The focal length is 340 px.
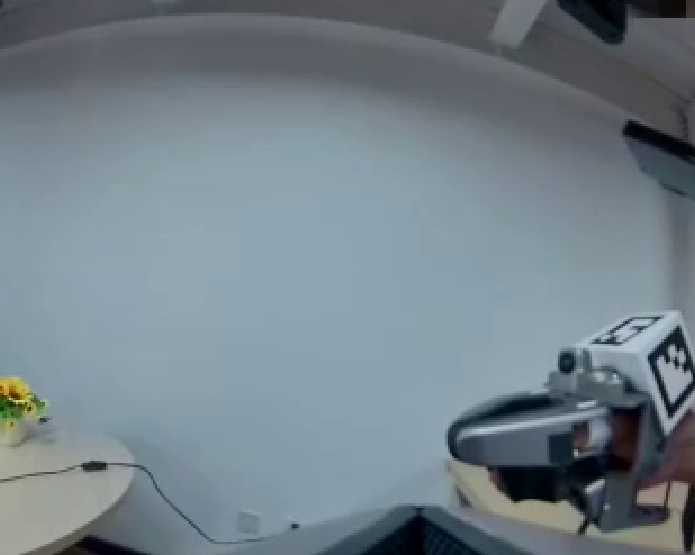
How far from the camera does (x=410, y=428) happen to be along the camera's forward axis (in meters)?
1.180

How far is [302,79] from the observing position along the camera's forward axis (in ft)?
4.751

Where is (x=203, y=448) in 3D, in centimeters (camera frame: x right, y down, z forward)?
(-58.0, 64.5, 117.9)

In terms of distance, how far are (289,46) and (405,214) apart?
0.989m

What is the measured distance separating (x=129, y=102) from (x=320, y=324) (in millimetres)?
1427

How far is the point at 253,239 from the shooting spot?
132.7 centimetres

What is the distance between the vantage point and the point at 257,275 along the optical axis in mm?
1301

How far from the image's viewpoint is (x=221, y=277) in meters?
1.303

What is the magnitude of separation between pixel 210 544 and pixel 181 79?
81.24 inches

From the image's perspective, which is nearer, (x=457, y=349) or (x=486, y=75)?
(x=457, y=349)

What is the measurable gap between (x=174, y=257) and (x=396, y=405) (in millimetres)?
1056

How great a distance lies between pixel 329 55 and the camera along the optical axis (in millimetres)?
1469

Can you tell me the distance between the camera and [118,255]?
4.383 feet

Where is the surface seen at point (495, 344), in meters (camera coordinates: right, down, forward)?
(0.583, 0.255, 1.232)

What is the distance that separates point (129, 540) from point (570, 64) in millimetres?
3084

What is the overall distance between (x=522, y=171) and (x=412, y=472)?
4.420 feet

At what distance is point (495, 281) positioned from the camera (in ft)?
4.190

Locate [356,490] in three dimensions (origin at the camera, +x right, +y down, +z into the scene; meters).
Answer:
(0.020, 0.815, 1.136)

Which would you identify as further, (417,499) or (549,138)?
(549,138)

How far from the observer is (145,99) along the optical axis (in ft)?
4.829

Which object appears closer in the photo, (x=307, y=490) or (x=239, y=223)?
(x=307, y=490)
